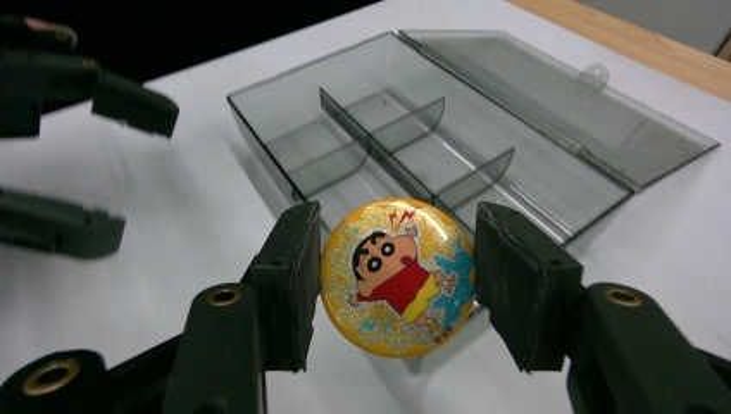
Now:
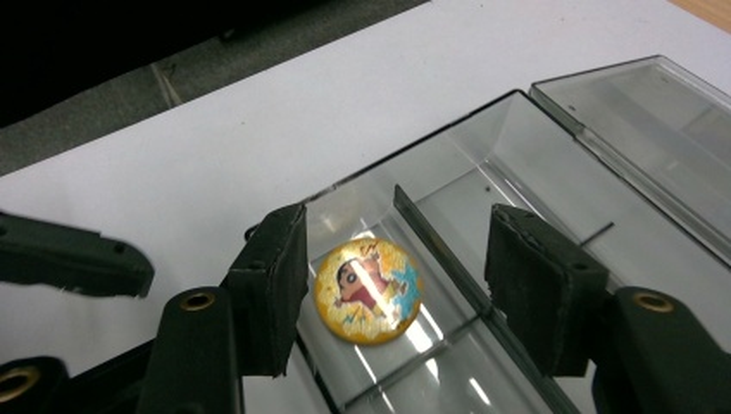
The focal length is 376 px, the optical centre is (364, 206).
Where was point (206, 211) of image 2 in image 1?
[200, 125]
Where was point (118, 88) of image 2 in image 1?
hidden
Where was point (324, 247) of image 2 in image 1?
[277, 134]
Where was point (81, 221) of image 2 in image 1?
[115, 135]
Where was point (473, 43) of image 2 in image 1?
[385, 32]
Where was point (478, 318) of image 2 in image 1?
[367, 158]
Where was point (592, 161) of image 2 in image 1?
[428, 64]
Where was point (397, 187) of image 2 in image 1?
[321, 89]
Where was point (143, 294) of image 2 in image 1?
[165, 130]
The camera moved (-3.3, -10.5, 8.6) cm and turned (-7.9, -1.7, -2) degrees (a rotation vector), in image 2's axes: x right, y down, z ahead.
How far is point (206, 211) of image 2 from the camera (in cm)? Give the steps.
In image 1: (200, 125)
Lens distortion: small
With the camera's turn undone = (200, 125) rotated by (7.9, 1.7, 2) degrees = (211, 64)
Shift in y = 64 - 211 = -147 px
Pixels from centre = 64 - 206 = -142 px
Depth = (focal length × move down - pixels from centre × move ahead) / shift = (376 × (-10.5) - (-142) × 8.6) / (-147) = (-3948 - (-1221.2)) / (-147) = -2726.8 / (-147) = 18.5 cm
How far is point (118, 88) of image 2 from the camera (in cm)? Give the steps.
In image 1: hidden, so can't triangulate
Depth by eye ≈ 117.5 cm
